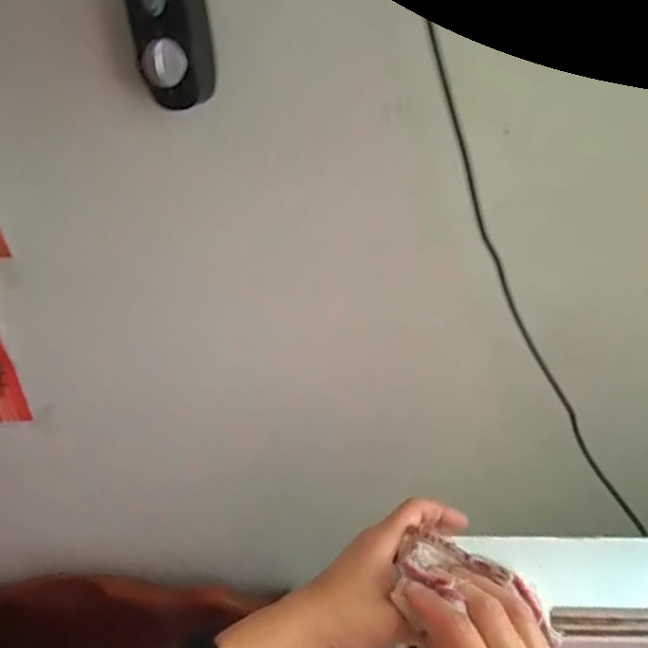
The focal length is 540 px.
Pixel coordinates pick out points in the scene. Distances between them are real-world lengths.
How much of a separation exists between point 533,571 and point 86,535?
0.56m

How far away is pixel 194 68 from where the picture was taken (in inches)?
14.75

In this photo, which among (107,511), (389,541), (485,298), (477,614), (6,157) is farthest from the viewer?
(107,511)

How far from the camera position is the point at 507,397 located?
62.9cm

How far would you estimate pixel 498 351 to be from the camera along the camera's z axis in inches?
24.41

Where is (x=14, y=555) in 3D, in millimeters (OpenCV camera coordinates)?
(-430, 322, 738)

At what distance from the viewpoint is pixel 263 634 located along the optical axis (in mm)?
347

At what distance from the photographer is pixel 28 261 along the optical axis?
0.50 metres

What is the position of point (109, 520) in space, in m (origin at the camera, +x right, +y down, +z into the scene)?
(-0.273, 0.250, 0.679)

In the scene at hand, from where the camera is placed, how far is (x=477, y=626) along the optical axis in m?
0.32

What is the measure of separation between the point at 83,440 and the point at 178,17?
0.46 meters

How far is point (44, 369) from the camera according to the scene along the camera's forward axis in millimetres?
547

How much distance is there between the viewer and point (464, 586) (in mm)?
351

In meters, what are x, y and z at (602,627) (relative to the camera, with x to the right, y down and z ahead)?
(0.187, 0.205, 0.373)

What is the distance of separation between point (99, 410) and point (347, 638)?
0.38 meters

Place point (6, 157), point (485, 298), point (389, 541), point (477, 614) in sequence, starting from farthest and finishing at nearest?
point (485, 298)
point (6, 157)
point (389, 541)
point (477, 614)

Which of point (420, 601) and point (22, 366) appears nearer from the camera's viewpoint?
point (420, 601)

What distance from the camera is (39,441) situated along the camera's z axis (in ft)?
1.98

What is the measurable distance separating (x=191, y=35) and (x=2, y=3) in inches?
8.78

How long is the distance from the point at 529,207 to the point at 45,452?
624 mm

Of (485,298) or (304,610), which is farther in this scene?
(485,298)

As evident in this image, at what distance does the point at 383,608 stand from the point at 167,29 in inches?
16.14

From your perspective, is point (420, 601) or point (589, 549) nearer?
point (420, 601)
